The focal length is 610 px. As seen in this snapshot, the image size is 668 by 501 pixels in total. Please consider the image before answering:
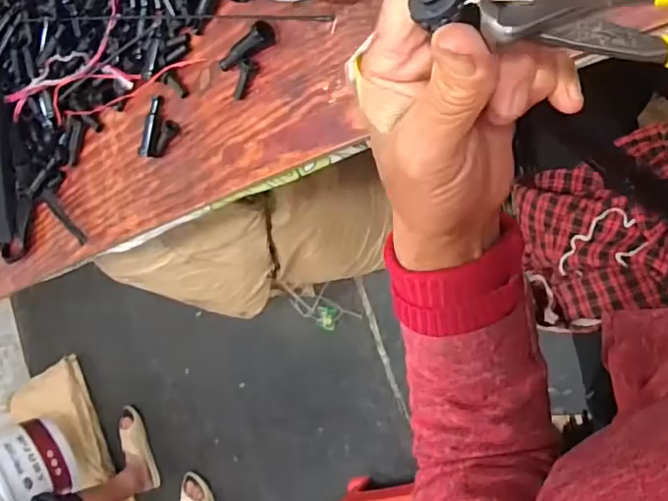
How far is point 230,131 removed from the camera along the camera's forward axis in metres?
0.59

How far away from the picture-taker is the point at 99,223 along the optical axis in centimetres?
75.6

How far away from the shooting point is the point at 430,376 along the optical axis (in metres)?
0.34

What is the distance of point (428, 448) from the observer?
14.45 inches

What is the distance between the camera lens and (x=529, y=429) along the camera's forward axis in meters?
0.36

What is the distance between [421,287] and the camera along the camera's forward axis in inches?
11.54

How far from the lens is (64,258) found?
86.5cm

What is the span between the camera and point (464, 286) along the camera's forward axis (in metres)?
0.29

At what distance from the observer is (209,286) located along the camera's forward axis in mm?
1166
